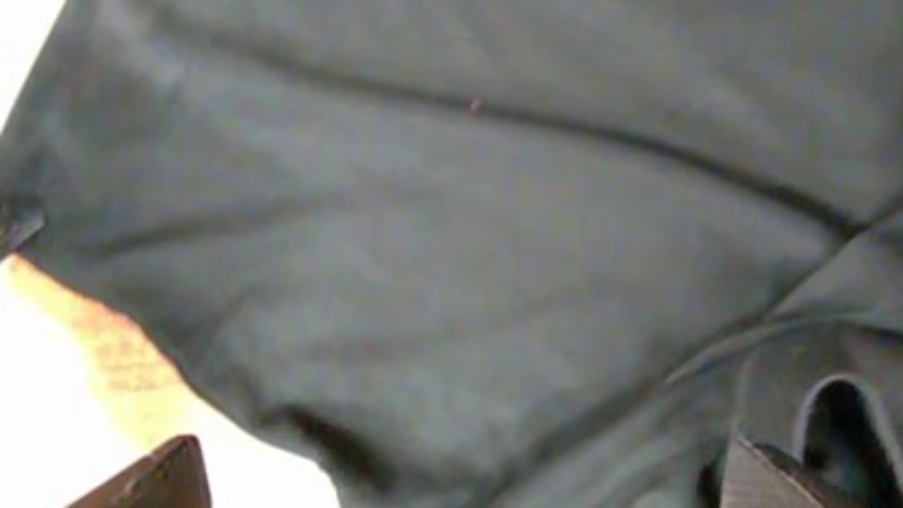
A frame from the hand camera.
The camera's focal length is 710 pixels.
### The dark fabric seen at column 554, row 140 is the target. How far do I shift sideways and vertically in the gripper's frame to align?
Shift 0.029 meters right and 0.021 meters down.

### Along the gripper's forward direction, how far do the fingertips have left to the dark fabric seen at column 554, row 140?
Roughly 0.204 meters.

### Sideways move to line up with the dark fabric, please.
Estimate: 0.029 meters right.

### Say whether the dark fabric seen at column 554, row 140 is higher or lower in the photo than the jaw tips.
The dark fabric seen at column 554, row 140 is higher in the photo.

